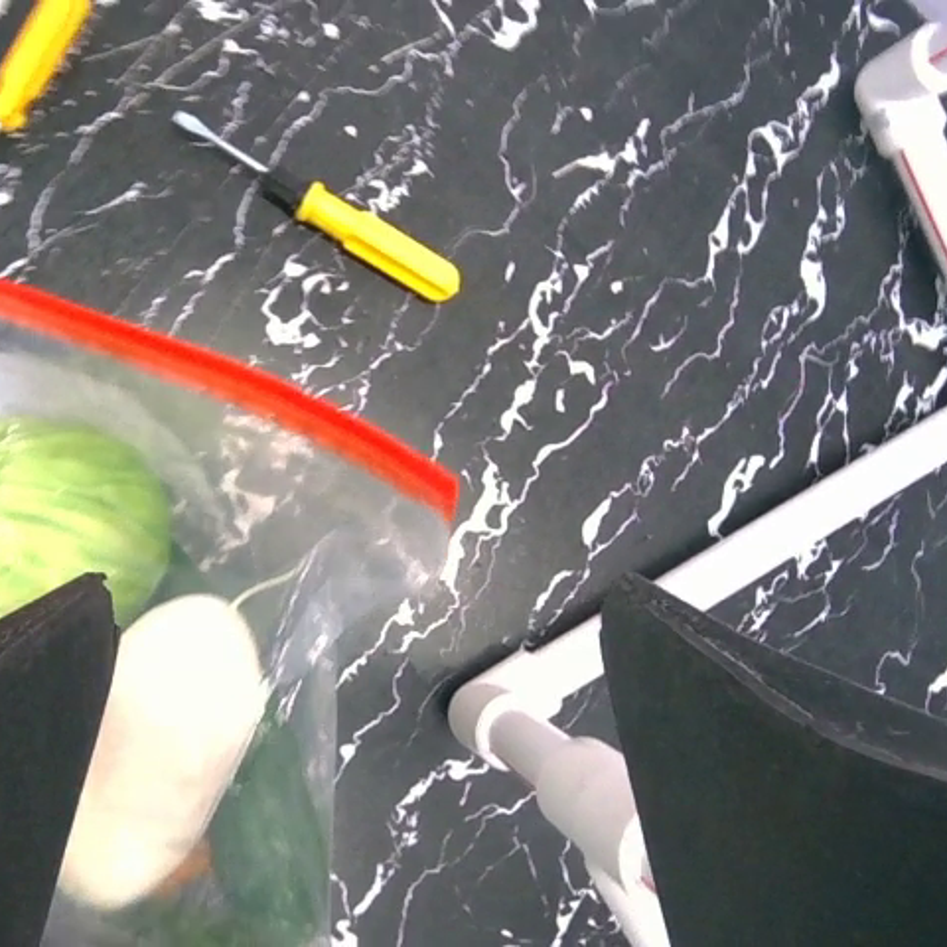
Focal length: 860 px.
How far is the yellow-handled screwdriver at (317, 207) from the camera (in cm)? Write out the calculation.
Actual size ≈ 15.0 cm
Edges: (174, 121), (457, 291)
Apparent size = sqrt((457 - 174)^2 + (291 - 121)^2) = 330 px
Distance = focal length * actual size / apparent size = 860 * 15.0 / 330 = 39.1 cm
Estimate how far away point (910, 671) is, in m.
0.48
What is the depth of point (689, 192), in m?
0.45
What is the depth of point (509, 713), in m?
0.36
